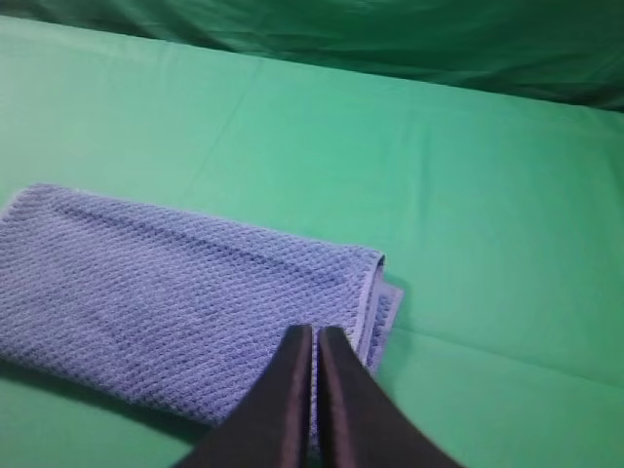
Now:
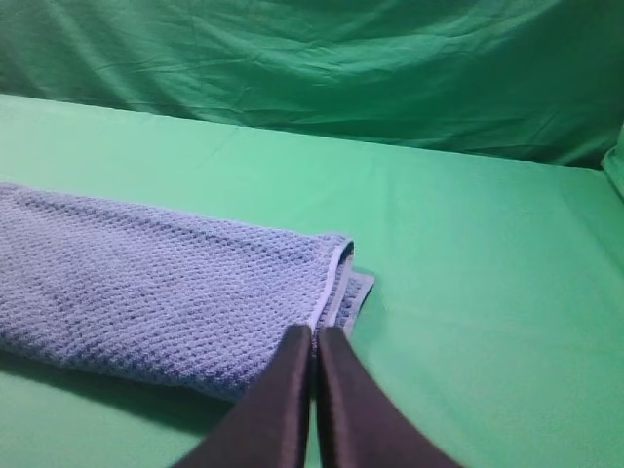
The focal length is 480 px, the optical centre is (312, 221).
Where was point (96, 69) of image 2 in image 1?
out of view
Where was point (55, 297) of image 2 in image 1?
[112, 335]
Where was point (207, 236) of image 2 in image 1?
[241, 253]
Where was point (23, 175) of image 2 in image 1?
[52, 147]
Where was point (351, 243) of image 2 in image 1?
[382, 258]
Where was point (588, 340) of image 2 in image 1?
[607, 368]
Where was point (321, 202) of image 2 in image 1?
[353, 180]
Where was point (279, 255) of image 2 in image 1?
[311, 277]
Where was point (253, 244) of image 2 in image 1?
[286, 263]
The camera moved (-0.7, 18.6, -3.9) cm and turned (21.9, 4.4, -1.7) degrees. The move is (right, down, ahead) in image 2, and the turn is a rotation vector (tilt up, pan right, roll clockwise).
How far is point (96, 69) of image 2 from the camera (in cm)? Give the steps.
In image 1: out of view, so can't triangulate
Depth by eye ≈ 83.4 cm
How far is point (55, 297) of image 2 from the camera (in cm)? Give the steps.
In image 1: (112, 335)
Lens distortion: small
Corrected for the turn = (112, 335) rotated by (-21.9, -4.4, 1.7) degrees = (15, 562)
Shift in y = 562 - 297 = 265 px
Pixels from centre = 562 - 221 = 341 px
Depth = (focal length · move down - pixels from centre · move ahead) / shift = (480 · 18.6 - 341 · (-3.9)) / 265 = (8928 - (-1329.9)) / 265 = 10257.9 / 265 = 38.7 cm
